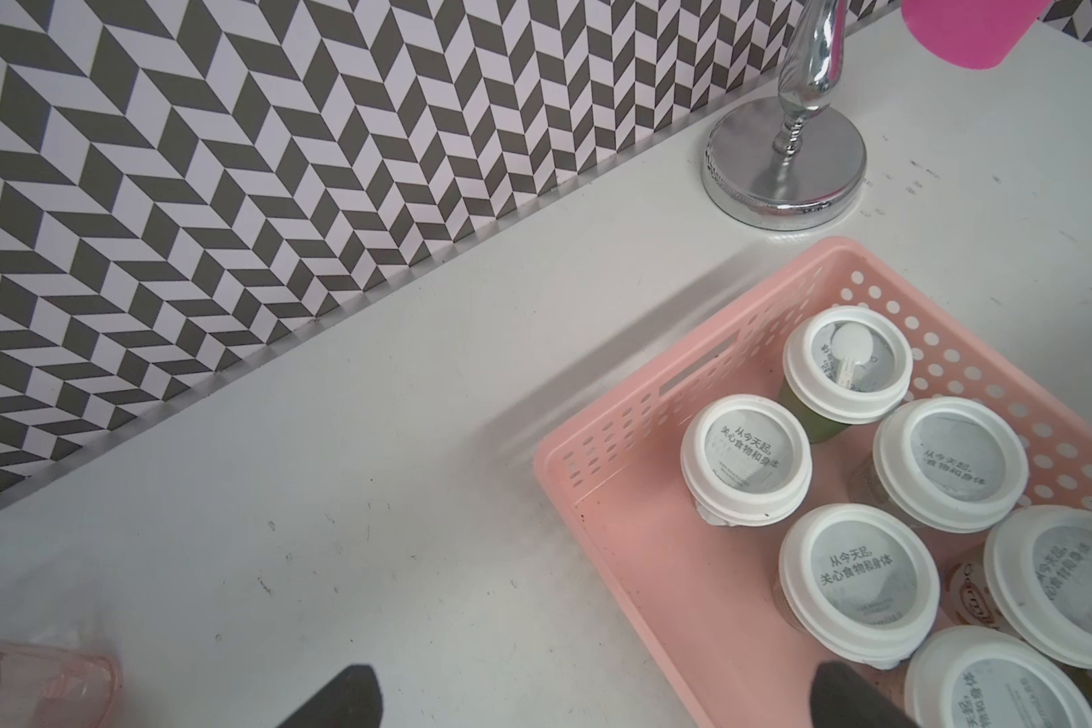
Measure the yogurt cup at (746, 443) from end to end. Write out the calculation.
Actual span ≈ 7.1 cm
Edges: (746, 394), (746, 525)
Apparent span = 525 - 394 = 131 px
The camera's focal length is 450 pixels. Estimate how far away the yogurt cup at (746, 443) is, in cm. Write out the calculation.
Depth = focal length × actual span / apparent span = 450 × 7.1 / 131 = 24.4 cm
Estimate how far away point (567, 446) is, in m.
0.270
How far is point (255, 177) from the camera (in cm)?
32.9
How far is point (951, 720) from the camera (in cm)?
20.6
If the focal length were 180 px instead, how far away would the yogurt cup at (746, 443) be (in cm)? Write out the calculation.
Depth = focal length × actual span / apparent span = 180 × 7.1 / 131 = 9.8 cm
